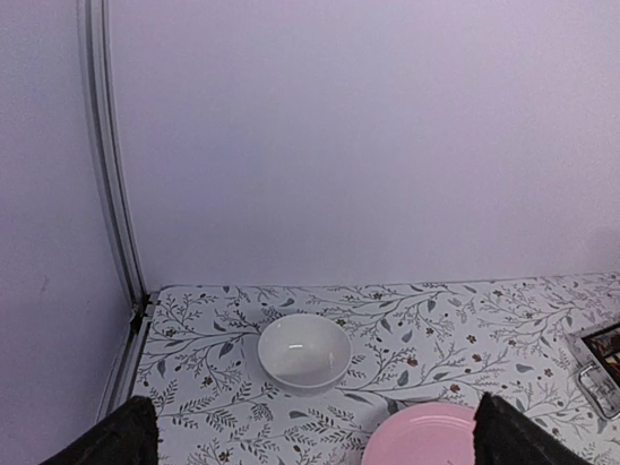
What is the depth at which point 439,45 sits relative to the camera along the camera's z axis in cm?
44.6

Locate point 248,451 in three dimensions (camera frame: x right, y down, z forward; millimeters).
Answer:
(-72, 254, 395)

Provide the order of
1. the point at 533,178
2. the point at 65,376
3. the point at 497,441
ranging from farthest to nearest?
the point at 533,178, the point at 65,376, the point at 497,441

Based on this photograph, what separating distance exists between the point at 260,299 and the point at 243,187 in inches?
7.47

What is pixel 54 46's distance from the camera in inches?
12.72

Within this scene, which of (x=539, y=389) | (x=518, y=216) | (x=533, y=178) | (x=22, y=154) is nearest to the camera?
(x=22, y=154)

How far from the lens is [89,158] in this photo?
0.450 meters

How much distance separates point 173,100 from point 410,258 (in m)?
0.445

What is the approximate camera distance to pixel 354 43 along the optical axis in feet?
1.444

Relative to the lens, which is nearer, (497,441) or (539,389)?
(497,441)

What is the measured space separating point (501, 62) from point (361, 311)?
0.436 metres

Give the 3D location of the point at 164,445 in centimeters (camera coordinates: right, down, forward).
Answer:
(-17.2, 25.1, 38.7)

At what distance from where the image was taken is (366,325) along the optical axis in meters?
0.582

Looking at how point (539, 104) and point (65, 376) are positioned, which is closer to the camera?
point (65, 376)

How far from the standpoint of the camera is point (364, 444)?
1.354 ft

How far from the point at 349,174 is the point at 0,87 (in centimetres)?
44.3

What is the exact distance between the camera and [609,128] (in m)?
0.522

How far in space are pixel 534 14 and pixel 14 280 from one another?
2.316ft

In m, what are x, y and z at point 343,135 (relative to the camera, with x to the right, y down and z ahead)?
(0.045, -0.131, 0.507)

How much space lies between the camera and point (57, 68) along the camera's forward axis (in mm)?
337

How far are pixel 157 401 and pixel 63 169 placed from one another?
0.309m

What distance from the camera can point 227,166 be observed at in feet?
1.704

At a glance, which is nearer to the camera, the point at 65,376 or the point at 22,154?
the point at 22,154
